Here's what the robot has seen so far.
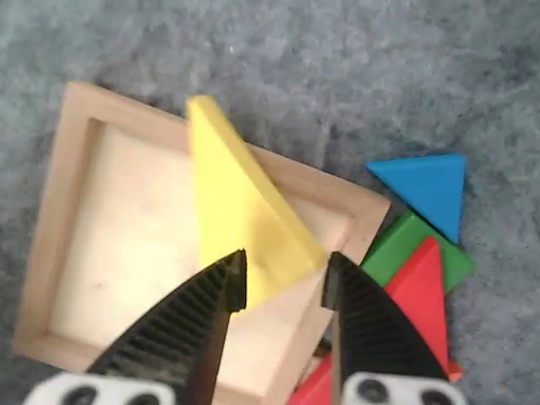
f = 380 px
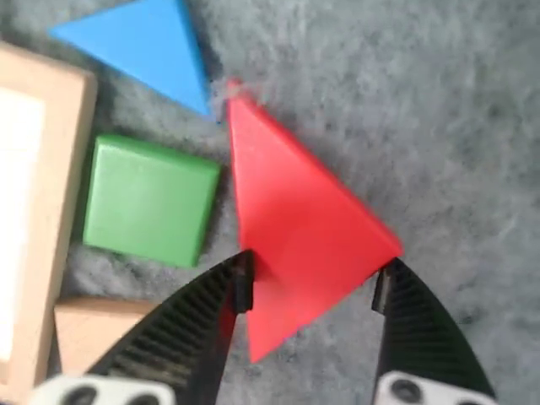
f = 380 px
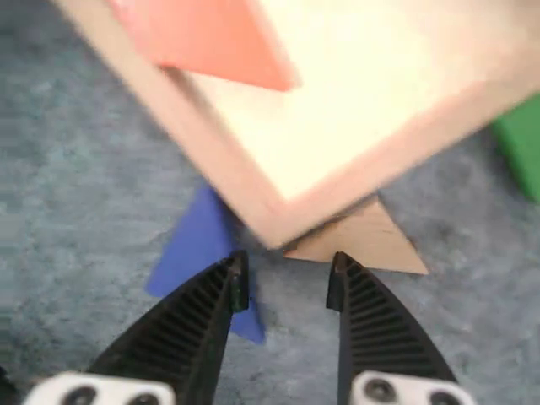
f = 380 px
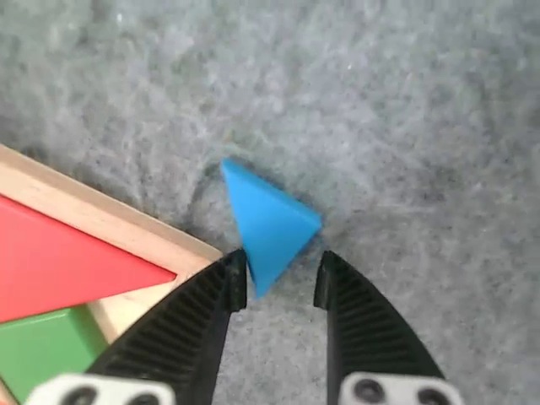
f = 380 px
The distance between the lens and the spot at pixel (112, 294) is 0.124 m.
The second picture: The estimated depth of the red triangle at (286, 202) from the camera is 0.109 m.
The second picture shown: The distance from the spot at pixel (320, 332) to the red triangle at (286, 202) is 0.056 m.
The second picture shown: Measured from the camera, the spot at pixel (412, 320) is 0.093 m away.
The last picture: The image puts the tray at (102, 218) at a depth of 0.114 m.
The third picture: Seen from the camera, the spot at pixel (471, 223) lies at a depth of 0.125 m.
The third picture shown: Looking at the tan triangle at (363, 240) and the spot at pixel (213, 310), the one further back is the tan triangle at (363, 240).
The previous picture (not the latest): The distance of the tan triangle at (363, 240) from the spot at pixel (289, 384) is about 0.078 m.
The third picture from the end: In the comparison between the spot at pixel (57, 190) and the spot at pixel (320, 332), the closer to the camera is the spot at pixel (57, 190).
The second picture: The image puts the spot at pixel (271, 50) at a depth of 0.103 m.
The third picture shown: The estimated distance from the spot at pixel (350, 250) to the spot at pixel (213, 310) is 0.049 m.
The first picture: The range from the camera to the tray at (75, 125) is 0.140 m.
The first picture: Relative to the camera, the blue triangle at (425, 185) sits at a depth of 0.143 m.
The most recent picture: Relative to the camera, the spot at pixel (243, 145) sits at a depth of 0.119 m.
